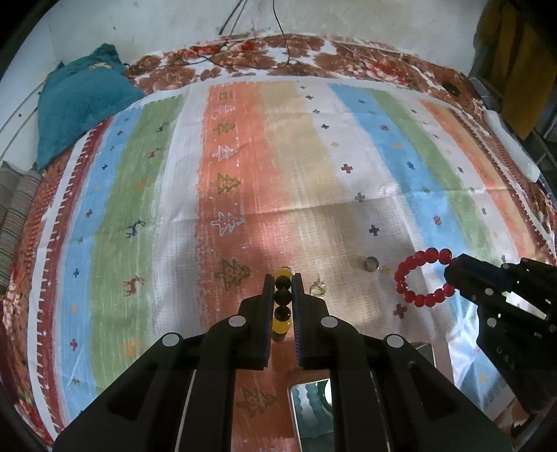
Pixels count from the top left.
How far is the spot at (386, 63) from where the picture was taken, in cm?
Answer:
57.7
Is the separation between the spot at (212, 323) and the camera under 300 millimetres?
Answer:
Yep
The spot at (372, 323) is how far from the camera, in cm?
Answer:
22.1
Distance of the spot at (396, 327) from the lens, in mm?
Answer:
217
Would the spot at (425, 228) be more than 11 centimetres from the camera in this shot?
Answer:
Yep
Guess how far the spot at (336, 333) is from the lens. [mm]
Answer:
71
